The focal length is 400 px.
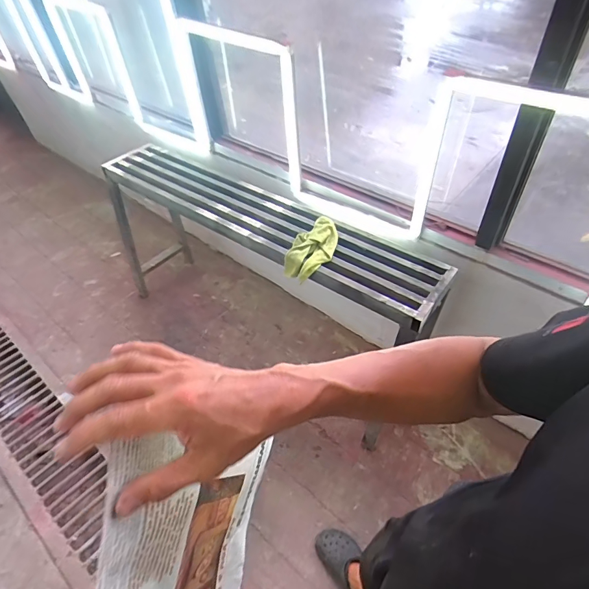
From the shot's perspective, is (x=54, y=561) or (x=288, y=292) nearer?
(x=54, y=561)

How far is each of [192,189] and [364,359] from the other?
133.7cm

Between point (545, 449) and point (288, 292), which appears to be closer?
point (545, 449)

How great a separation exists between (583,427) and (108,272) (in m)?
2.411

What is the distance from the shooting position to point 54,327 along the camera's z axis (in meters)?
2.019

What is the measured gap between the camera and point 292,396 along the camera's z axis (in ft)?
1.108

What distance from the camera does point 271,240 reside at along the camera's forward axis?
125.3cm

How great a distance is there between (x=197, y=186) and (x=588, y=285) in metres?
1.314

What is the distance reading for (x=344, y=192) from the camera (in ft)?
4.545

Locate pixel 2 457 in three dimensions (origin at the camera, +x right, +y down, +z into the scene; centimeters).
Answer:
(-111.8, 62.4, 153.9)

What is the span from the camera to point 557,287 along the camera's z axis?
107.8 cm

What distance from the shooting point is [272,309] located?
201.8 centimetres

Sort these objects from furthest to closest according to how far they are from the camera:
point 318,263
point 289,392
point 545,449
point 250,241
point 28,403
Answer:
point 28,403 → point 250,241 → point 318,263 → point 289,392 → point 545,449

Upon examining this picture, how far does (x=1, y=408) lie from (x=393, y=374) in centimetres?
198.8

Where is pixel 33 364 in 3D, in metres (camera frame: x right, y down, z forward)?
(-1.196, 0.319, 1.843)

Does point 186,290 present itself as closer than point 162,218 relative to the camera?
Yes

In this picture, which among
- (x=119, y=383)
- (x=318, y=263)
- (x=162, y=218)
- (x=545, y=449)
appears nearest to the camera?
(x=545, y=449)

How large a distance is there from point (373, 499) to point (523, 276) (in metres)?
0.863

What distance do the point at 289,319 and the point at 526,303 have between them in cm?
106.0

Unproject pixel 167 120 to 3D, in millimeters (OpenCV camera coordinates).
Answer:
(-646, -887, 2049)

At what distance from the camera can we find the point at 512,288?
3.771ft

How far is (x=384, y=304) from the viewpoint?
1075 mm

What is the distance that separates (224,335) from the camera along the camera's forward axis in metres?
1.822
